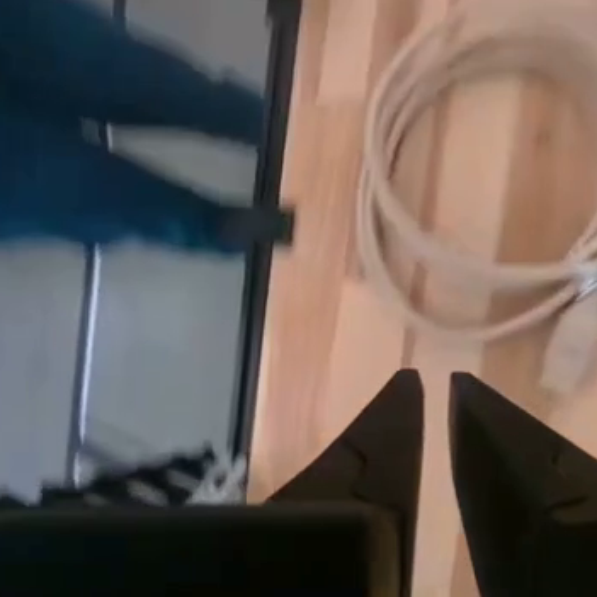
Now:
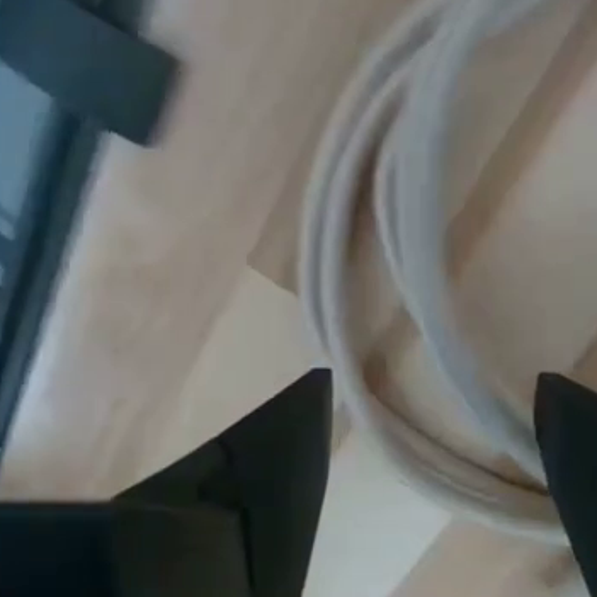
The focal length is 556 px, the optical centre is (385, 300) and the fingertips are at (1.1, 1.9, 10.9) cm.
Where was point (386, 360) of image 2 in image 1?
[420, 291]
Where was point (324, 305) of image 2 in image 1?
[383, 279]
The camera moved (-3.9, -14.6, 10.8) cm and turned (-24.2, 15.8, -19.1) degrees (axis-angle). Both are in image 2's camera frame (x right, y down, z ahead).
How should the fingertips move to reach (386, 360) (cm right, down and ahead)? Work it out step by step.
Same point in image 1: (420, 291)
Lens distortion: small
Corrected for the turn = (420, 291) rotated by (24.2, -15.8, 19.1) degrees = (305, 26)
Shift in y = 26 - 360 = -334 px
Pixels from centre = 26 - 300 = -274 px
Depth = (focal length * move down - pixels from centre * move ahead) / shift = (556 * (-14.6) - (-274) * 10.8) / (-334) = (-8117.6 - (-2959.2)) / (-334) = -5158.4 / (-334) = 15.4 cm
Right of the camera = (x - centre x) * depth / focal length = (386 - 385) * 15.4 / 556 = 0.0 cm
Down from the camera = (y - centre y) * depth / focal length = (360 - 300) * 15.4 / 556 = 1.7 cm
From the fingertips = (right, down, depth) - fingertips = (0.0, 1.7, 15.4) - (1.1, 1.9, 10.9) = (-1.1, -0.2, 4.5) cm
Between the fingers? no
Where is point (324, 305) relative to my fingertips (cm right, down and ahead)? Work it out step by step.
Same point in image 1: (383, 279)
Lens distortion: small
Corrected for the turn = (383, 279) rotated by (24.2, -15.8, 19.1) degrees = (269, -6)
Shift in y = -6 - 305 = -311 px
Pixels from centre = -6 - 300 = -306 px
Depth = (focal length * move down - pixels from centre * move ahead) / shift = (556 * (-14.6) - (-306) * 10.8) / (-311) = (-8117.6 - (-3304.8)) / (-311) = -4812.8 / (-311) = 15.5 cm
Right of the camera = (x - centre x) * depth / focal length = (324 - 385) * 15.5 / 556 = -1.7 cm
Down from the camera = (y - centre y) * depth / focal length = (305 - 300) * 15.5 / 556 = 0.1 cm
From the fingertips = (right, down, depth) - fingertips = (-1.7, 0.1, 15.5) - (1.1, 1.9, 10.9) = (-2.8, -1.8, 4.6) cm
Between the fingers? no
